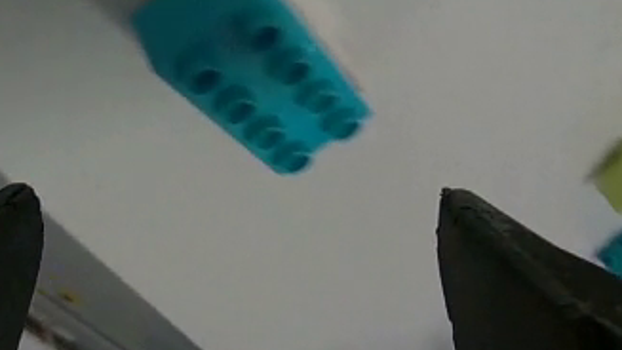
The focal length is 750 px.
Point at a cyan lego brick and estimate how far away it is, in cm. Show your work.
Position in the image: (221, 35)
Endpoints: (200, 107), (305, 26)
Span in the image = √((305 − 200)² + (107 − 26)²) = 133 px
True span ≈ 3.1 cm
Distance from the camera = focal length × true span / span in the image = 750 × 3.1 / 133 = 17.5 cm
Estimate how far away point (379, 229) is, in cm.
32.8
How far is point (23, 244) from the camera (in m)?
0.139
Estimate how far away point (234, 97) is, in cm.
17.3
